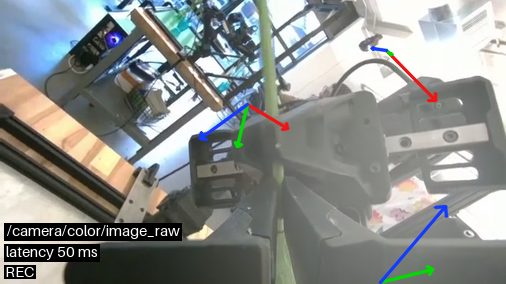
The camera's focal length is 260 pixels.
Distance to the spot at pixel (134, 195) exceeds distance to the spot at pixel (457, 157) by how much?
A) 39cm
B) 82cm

A

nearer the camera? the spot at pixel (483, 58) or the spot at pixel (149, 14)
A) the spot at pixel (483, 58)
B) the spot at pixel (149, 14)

B

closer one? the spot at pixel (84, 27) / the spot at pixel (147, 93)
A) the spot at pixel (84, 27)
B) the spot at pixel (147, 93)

B

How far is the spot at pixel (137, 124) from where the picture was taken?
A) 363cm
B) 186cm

B

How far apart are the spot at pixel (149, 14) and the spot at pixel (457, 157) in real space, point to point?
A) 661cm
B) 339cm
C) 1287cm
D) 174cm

D

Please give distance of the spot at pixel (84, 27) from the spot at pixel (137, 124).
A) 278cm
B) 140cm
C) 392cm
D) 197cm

B

